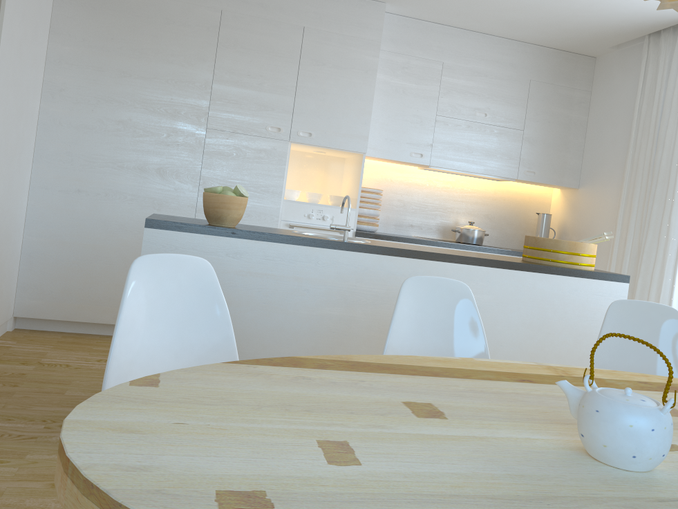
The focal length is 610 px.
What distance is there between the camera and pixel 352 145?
4.59m

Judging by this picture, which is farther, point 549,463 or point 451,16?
point 451,16

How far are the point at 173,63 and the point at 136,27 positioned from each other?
0.34m

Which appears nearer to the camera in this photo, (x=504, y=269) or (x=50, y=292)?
(x=504, y=269)

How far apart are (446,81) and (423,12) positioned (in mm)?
595

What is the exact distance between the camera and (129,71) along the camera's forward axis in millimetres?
4155

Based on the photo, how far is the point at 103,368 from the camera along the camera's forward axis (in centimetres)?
362

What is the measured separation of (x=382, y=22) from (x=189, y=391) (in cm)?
401

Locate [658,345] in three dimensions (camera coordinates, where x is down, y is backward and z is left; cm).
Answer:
(33, -226, -117)

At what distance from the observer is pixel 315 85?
447cm

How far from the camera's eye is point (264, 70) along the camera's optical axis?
4.37m

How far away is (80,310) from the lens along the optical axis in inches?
167

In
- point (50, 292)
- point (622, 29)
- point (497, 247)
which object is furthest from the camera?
point (497, 247)

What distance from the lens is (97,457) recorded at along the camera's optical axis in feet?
2.66

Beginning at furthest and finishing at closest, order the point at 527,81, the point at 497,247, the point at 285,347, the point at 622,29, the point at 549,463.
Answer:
the point at 497,247
the point at 527,81
the point at 622,29
the point at 285,347
the point at 549,463

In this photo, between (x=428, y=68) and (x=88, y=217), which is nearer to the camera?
(x=88, y=217)

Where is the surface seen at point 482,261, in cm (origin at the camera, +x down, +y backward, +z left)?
(3, -295, -69)

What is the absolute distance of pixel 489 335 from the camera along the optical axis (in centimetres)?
300

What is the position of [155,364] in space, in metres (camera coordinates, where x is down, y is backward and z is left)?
(0.30, -1.71, 0.50)

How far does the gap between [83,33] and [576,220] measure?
13.7ft

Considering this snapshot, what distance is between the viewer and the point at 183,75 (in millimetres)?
4244

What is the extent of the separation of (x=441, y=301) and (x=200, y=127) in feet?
9.03

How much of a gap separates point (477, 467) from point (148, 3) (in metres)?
4.10
